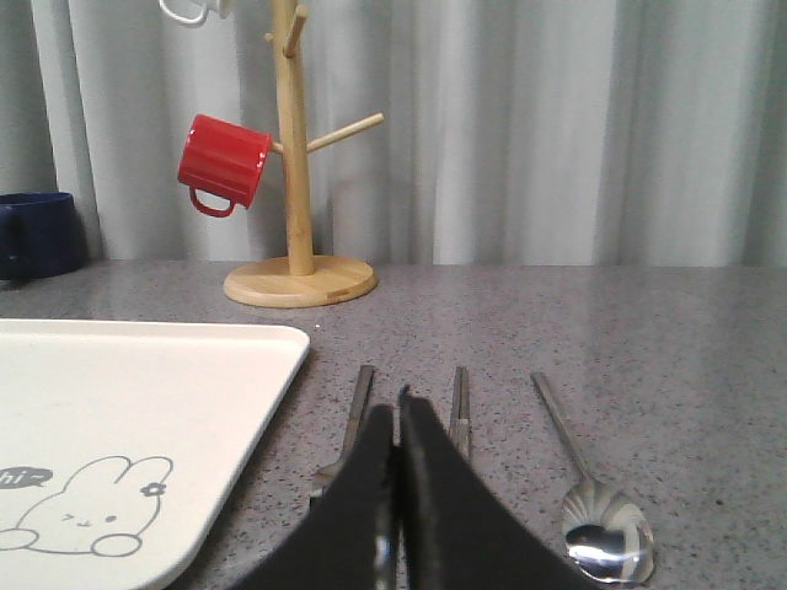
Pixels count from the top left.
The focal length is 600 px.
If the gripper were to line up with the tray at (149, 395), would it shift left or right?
That's left.

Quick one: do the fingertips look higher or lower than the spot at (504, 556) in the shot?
In the shot, the fingertips appear higher than the spot at (504, 556).

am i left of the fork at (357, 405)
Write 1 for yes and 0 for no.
0

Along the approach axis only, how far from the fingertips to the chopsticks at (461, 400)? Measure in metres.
About 0.228 metres along the axis.

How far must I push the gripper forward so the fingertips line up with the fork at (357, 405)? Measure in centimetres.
Approx. 22.1 centimetres.

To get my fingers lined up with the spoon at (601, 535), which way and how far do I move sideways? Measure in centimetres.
From here, 8.5 centimetres right.

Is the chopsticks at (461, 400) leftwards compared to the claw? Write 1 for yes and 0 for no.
0

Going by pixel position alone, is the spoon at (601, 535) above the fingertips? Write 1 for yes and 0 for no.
0.

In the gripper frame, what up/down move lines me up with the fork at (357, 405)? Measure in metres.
Go 0.130 metres down.

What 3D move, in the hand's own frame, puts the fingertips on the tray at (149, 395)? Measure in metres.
Go 0.156 metres left, 0.131 metres down and 0.234 metres forward.

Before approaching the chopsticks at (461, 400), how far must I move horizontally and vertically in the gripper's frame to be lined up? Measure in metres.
You'd move 0.040 metres right and 0.130 metres down.

